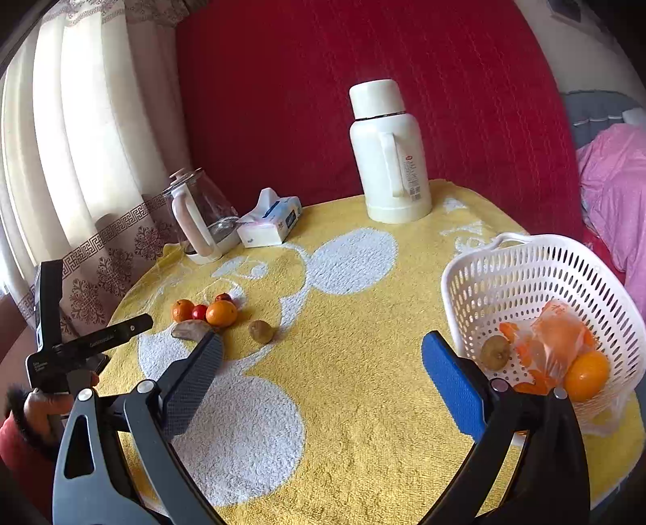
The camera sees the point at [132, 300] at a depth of 44 cm.
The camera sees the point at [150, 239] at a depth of 75 cm.
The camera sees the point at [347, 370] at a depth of 21 cm.
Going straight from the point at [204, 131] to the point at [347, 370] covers 120 cm.
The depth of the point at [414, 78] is 68 cm.
